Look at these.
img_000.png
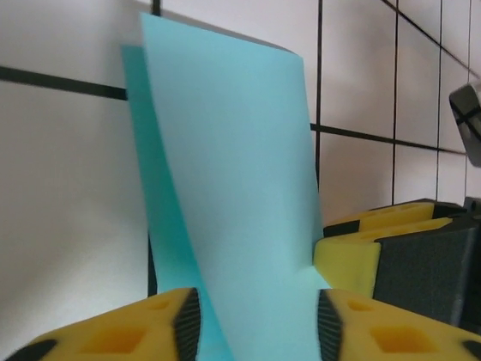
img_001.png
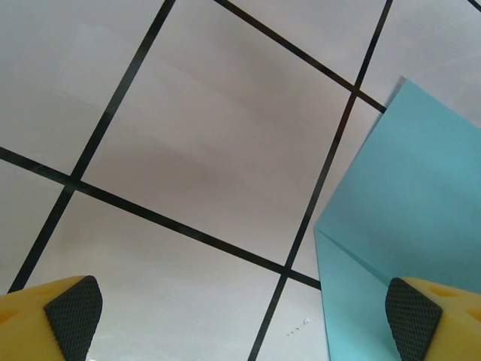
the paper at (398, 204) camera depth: 16.4 centimeters
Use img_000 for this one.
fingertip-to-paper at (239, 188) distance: 6.4 centimeters
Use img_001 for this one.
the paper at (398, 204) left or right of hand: right
